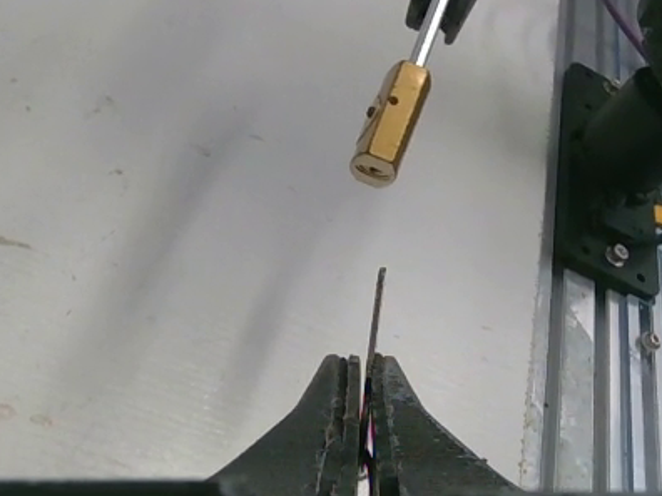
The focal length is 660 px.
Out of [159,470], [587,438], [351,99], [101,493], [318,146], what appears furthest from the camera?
[351,99]

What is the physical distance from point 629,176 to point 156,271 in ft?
0.948

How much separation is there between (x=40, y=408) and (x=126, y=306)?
50mm

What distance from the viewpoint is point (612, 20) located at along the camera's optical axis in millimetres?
571

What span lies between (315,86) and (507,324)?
16.9cm

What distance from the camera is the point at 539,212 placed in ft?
1.268

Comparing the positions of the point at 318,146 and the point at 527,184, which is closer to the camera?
the point at 318,146

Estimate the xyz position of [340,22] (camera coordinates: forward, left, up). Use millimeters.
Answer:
(417, -6, 140)

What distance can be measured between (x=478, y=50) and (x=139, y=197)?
10.86 inches

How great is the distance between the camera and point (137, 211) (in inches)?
11.29

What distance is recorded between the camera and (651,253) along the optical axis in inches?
15.64

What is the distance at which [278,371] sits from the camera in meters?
0.267

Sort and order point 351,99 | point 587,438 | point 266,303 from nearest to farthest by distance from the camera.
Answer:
point 266,303
point 587,438
point 351,99

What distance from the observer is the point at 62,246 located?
265mm

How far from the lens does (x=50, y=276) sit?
0.256 m

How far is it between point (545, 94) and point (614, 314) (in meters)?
0.174

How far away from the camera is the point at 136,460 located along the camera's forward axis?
228 millimetres

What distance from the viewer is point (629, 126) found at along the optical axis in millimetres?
385

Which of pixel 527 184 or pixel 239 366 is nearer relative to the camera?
pixel 239 366

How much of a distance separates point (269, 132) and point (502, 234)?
0.138 m

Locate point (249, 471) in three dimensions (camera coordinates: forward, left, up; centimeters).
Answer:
(8.0, 1.0, -2.8)

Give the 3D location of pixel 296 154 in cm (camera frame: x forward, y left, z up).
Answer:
(33.9, 1.7, 4.7)

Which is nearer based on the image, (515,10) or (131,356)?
(131,356)
